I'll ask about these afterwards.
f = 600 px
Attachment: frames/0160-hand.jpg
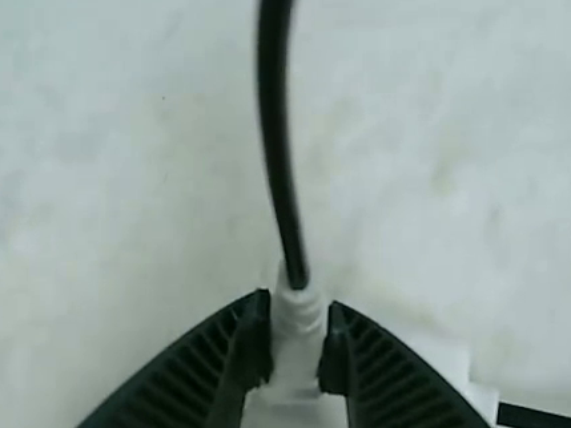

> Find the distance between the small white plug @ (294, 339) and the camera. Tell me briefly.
126 mm, roughly.
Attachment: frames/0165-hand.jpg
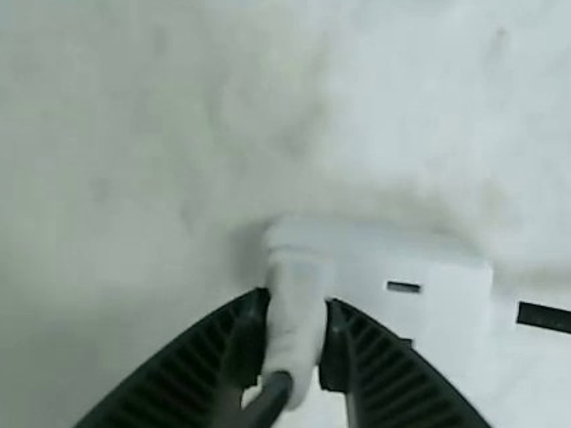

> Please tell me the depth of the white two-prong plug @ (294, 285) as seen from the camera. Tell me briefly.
124 mm or so.
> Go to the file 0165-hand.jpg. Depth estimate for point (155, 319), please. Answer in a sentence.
The depth is 134 mm.
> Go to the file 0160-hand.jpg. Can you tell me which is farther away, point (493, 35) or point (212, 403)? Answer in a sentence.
Point (493, 35) is the more distant one.
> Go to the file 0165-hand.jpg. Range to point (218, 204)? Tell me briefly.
Looks like 125 mm.
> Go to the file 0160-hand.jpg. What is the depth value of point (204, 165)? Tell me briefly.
195 mm from the camera.
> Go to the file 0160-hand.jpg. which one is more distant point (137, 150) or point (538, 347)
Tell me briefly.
Probably point (137, 150).
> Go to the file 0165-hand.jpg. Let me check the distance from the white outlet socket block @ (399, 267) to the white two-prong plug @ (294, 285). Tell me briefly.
Looks like 22 mm.
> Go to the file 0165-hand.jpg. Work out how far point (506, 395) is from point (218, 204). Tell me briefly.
Around 75 mm, point to point.
